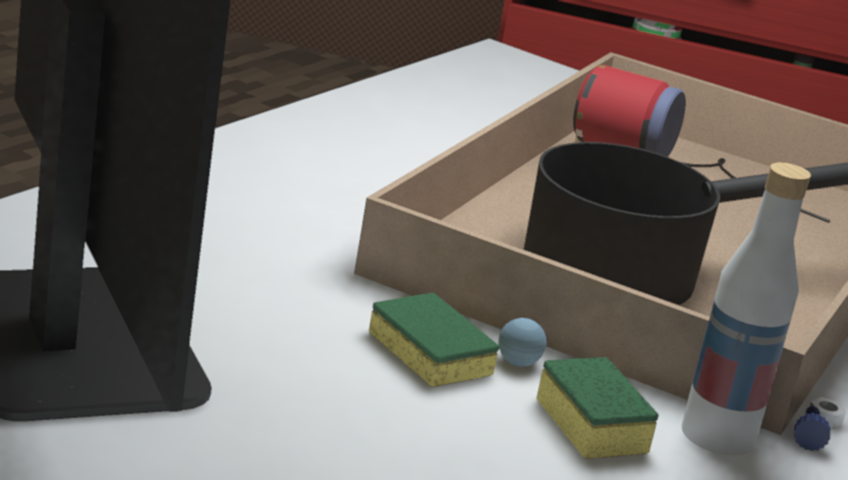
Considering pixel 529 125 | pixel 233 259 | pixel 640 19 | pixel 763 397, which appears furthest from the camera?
pixel 640 19

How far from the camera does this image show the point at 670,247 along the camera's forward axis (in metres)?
1.504

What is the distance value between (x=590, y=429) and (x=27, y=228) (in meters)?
0.542

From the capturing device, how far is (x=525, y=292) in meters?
1.434

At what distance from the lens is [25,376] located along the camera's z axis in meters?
1.241

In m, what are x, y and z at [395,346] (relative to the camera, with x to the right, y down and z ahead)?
(-0.023, 0.087, 1.378)

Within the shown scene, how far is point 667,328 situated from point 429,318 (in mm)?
195

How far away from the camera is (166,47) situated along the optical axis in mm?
1046

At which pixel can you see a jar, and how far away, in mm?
(628, 110), 1715 mm

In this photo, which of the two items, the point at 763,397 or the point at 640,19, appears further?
the point at 640,19

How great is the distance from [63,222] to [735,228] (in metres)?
0.774

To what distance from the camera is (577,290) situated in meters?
1.410

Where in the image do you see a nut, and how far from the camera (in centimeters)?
(830,411), 138.8 centimeters

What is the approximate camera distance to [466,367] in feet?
4.443

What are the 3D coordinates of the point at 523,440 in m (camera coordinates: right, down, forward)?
(0.076, 0.154, 1.293)

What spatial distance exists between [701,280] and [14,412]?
2.286ft

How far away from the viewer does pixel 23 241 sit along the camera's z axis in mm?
1460

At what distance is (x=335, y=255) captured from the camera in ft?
5.040

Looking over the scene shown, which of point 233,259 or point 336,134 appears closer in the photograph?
point 233,259
